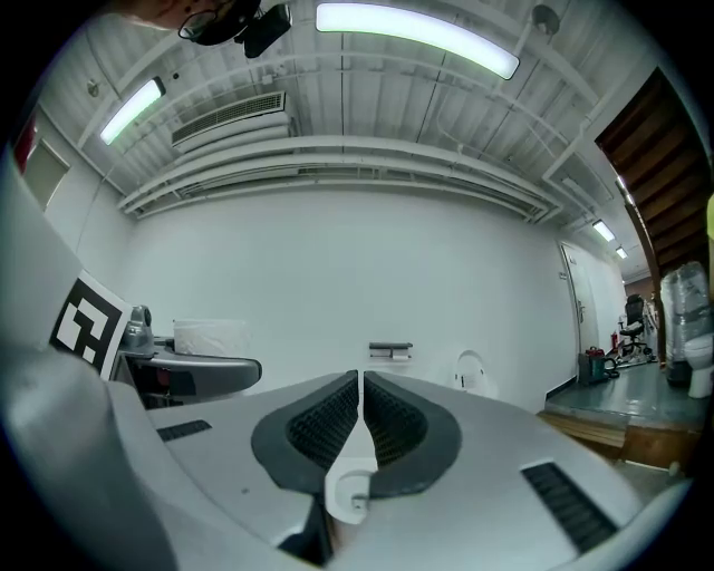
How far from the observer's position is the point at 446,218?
1.511 meters

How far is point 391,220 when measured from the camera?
1.453m

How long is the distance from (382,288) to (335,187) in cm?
110.8

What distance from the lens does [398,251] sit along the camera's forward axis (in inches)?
53.89

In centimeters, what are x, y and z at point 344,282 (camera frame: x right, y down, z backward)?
(-12.1, -2.2, -127.3)

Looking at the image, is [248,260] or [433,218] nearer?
[248,260]

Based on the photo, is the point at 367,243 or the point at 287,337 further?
the point at 367,243

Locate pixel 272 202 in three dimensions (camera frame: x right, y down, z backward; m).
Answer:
(-0.862, -0.823, -1.456)

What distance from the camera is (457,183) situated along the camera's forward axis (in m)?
1.459

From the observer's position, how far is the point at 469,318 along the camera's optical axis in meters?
1.247

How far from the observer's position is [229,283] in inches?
48.12

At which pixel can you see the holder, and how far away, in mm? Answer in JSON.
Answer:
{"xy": [391, 352], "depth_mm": 1098}

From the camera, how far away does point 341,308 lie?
122.0 centimetres

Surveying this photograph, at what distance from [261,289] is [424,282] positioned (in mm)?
1306

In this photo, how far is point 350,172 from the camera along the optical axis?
1.474m

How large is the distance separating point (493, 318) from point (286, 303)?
1.759m

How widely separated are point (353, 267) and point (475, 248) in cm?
121.5
